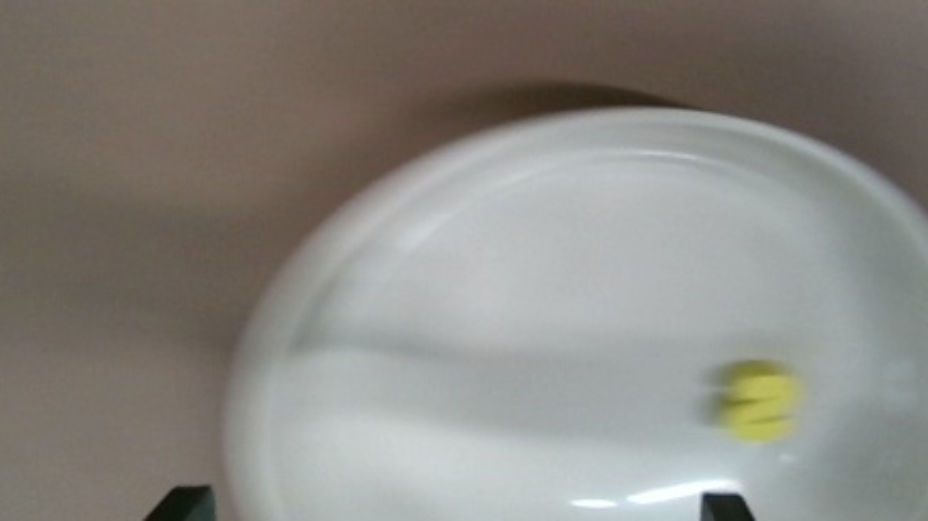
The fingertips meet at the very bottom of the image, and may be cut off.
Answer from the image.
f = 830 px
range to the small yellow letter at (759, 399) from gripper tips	11.0 centimeters
